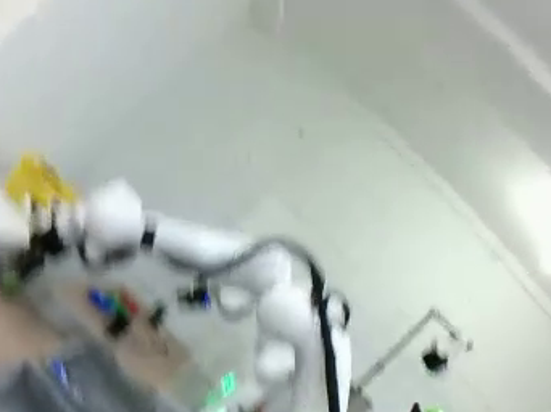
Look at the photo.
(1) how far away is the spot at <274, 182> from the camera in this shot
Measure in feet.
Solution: about 11 ft
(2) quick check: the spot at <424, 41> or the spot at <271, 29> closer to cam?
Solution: the spot at <424, 41>
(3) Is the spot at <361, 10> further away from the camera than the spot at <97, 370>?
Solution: yes
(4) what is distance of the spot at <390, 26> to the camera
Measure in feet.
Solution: about 9 ft
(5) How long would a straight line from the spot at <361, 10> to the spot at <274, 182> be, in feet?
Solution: about 4 ft
